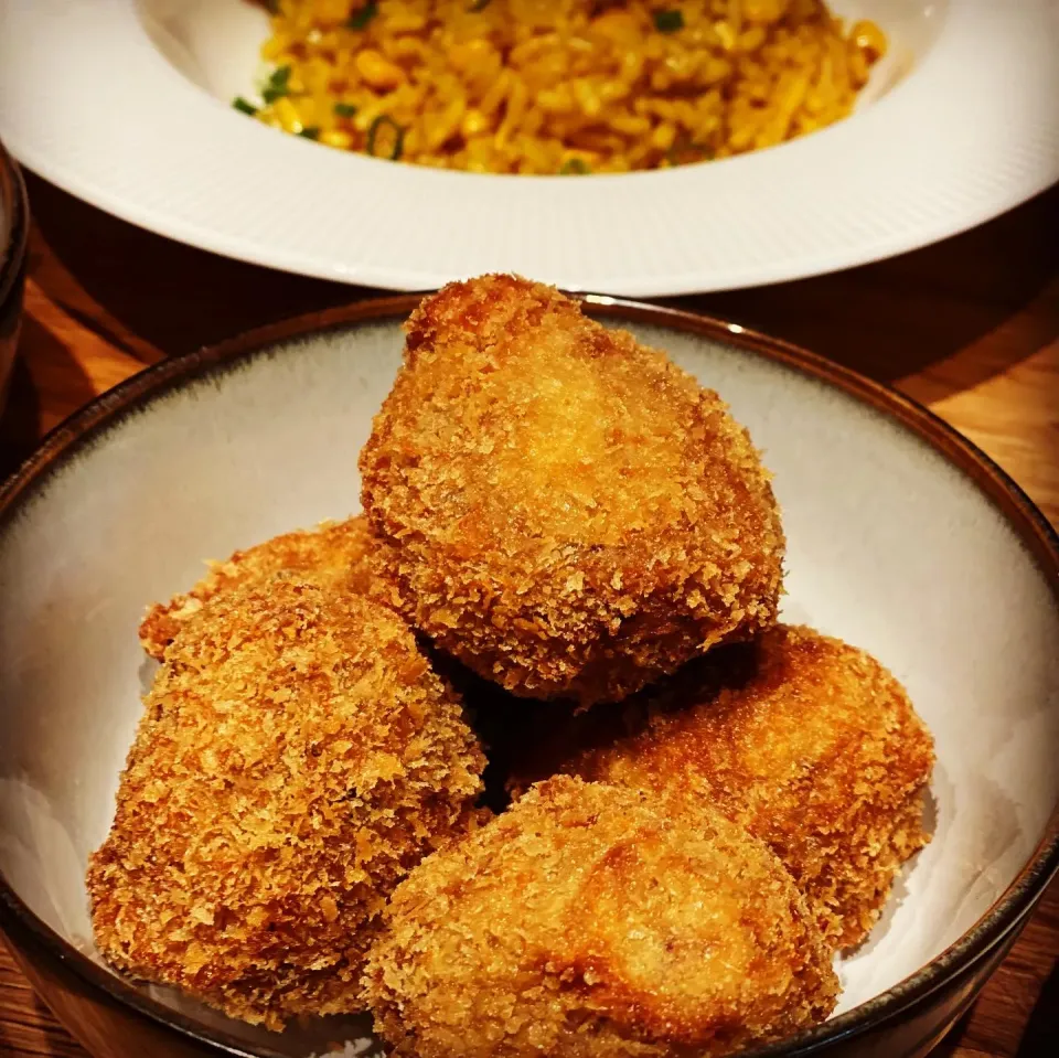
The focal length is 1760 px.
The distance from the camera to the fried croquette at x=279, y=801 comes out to 22.5 cm.
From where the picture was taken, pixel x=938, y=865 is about 25.3 cm away.
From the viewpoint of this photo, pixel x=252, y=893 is 22.2 cm away.
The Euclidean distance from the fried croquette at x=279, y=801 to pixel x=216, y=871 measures 1.2 cm.
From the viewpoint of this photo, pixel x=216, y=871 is 22.2 cm away.
